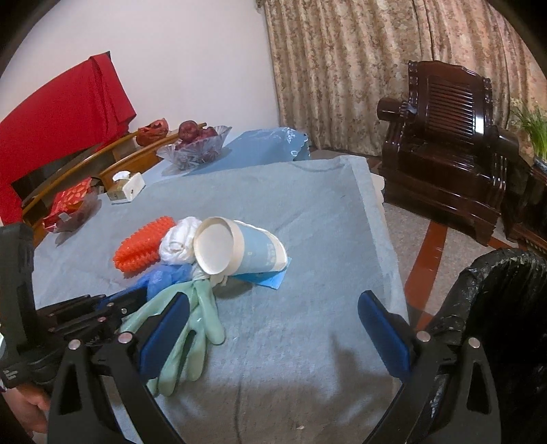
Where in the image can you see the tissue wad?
178,239
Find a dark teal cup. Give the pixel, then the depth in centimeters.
not visible
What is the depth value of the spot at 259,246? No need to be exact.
19 cm
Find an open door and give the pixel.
not in frame
